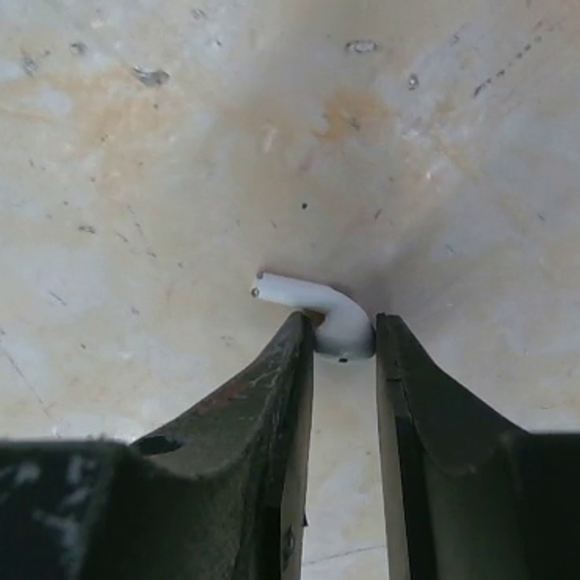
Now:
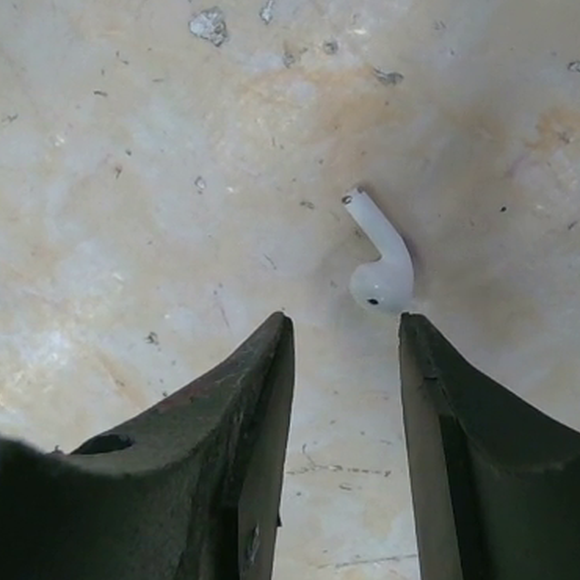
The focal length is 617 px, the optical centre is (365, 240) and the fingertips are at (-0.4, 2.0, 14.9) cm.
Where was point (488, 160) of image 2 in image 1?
[279, 156]
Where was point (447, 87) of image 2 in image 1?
[220, 81]
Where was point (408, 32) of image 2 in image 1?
[164, 23]
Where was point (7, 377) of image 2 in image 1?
out of view
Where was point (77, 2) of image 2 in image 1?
out of view
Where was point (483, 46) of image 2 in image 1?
[251, 33]
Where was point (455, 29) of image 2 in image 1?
[217, 16]
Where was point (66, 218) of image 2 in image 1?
out of view
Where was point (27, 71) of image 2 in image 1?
out of view
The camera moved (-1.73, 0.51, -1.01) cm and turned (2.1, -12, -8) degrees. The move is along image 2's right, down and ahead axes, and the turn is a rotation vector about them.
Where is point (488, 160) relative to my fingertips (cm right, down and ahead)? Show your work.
In image 1: (279, 156)
Lens distortion: small
With the camera's turn undone = (279, 156) rotated by (-2.1, 12, 8) degrees = (419, 177)
Shift in x = 419 - 488 = -69 px
Pixels from centre = 419 - 365 = 54 px
Depth = (focal length * move right - pixels from centre * move ahead) / shift = (617 * (-1.73) - 54 * (-1.01)) / (-69) = (-1067.41 - (-54.54)) / (-69) = -1012.87 / (-69) = 14.7 cm
Right of the camera = (x - centre x) * depth / focal length = (488 - 365) * 14.7 / 617 = 2.9 cm
Down from the camera = (y - centre y) * depth / focal length = (160 - 240) * 14.7 / 617 = -1.9 cm
Offset = (right, down, depth) - fingertips = (2.9, -1.9, 14.7) - (-0.4, 2.0, 14.9) = (3.3, -3.9, -0.2) cm
Is that point where the fingertips would close? no
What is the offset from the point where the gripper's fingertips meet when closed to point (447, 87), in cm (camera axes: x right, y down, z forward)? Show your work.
In image 1: (220, 81)
Lens distortion: small
With the camera's turn undone = (220, 81) rotated by (-2.1, 12, 8) degrees = (373, 99)
Shift in x = 373 - 447 = -74 px
Pixels from centre = 373 - 365 = 8 px
Depth = (focal length * move right - pixels from centre * move ahead) / shift = (617 * (-1.73) - 8 * (-1.01)) / (-74) = (-1067.41 - (-8.08)) / (-74) = -1059.33 / (-74) = 14.3 cm
Right of the camera = (x - centre x) * depth / focal length = (447 - 365) * 14.3 / 617 = 1.9 cm
Down from the camera = (y - centre y) * depth / focal length = (87 - 240) * 14.3 / 617 = -3.5 cm
Offset = (right, down, depth) - fingertips = (1.9, -3.5, 14.3) - (-0.4, 2.0, 14.9) = (2.3, -5.5, -0.6) cm
Is that point where the fingertips would close? no
